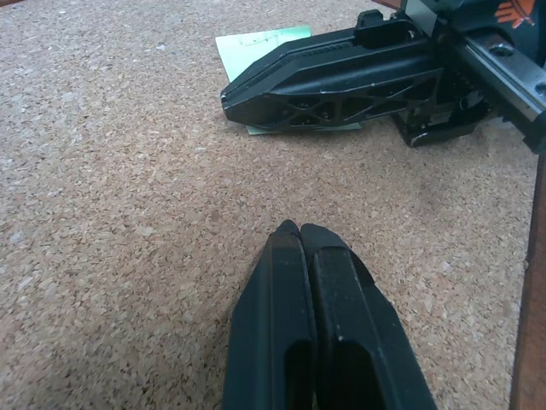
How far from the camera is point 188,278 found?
0.095 m

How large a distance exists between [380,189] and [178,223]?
2.94 inches

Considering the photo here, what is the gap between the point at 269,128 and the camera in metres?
0.131

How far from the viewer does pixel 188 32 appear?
17.7 centimetres

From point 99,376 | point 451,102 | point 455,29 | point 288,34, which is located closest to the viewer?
point 99,376

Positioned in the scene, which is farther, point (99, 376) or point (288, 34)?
point (288, 34)

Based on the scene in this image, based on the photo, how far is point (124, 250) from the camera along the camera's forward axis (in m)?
0.097

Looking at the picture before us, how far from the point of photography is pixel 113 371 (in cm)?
7.9

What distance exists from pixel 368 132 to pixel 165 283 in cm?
10.5

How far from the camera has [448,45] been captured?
4.23 inches

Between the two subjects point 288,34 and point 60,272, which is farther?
point 288,34

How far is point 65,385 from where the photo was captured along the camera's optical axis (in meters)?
0.076

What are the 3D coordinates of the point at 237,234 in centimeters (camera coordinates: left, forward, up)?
(1.1, 10.6, -0.8)

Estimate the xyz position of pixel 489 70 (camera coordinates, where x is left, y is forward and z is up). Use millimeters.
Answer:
(-63, 96, 40)

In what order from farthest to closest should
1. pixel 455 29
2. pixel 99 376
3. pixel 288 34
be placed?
pixel 288 34 → pixel 455 29 → pixel 99 376

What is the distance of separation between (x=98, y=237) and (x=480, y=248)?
0.126 meters

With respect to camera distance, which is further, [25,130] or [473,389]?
[25,130]

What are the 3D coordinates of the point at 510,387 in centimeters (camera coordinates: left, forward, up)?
(-6.4, 8.9, -4.8)

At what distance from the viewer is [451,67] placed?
11.1 centimetres

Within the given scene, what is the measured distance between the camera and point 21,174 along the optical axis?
10.8cm

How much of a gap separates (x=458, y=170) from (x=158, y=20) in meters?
0.170

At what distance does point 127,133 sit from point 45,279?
0.060m

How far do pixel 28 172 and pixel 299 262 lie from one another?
96 millimetres
